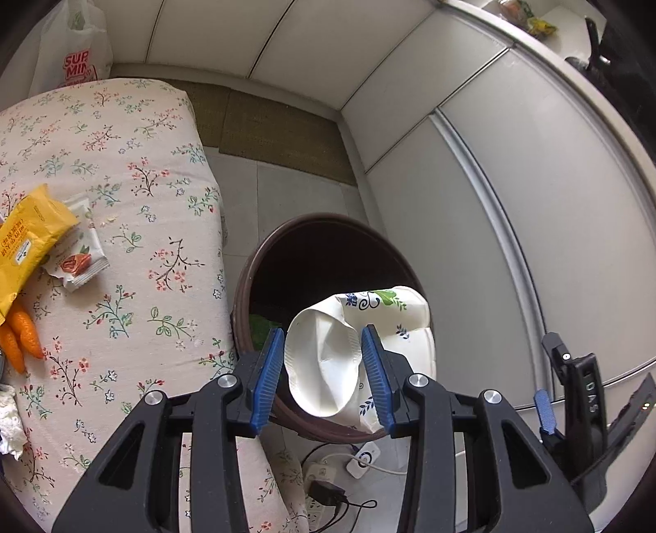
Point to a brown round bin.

(315, 249)

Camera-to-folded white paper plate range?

About 11.6 cm.

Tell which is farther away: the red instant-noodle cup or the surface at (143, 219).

Not in view.

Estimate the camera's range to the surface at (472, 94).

About 42.4 cm.

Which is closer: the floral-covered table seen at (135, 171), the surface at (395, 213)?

The floral-covered table seen at (135, 171).

